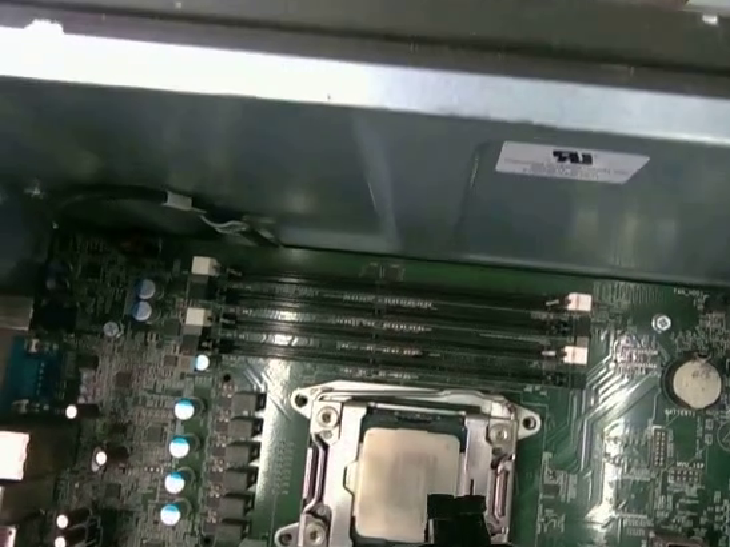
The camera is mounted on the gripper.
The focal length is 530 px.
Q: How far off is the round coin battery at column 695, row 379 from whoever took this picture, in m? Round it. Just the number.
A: 0.21
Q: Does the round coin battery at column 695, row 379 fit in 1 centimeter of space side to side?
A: No.
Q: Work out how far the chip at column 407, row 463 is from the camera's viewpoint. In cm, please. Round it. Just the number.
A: 21
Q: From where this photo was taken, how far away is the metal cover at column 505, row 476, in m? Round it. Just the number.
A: 0.21
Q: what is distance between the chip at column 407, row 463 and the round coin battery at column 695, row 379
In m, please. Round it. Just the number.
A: 0.12
